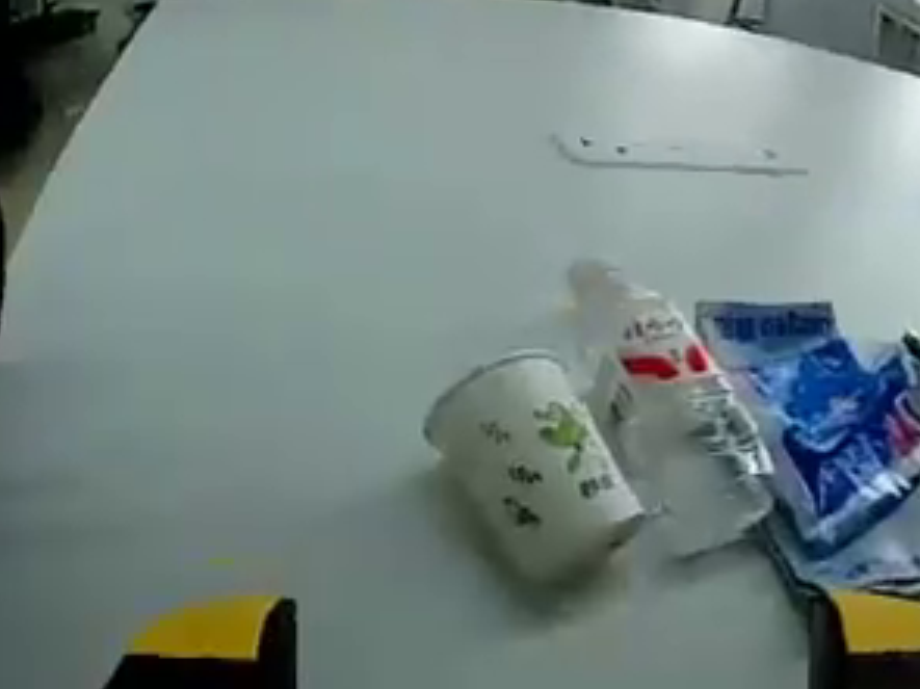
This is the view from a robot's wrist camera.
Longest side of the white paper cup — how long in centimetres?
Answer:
Around 8.9 centimeters
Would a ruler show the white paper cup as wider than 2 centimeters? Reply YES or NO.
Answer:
YES
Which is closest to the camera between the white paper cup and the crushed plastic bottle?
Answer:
The white paper cup
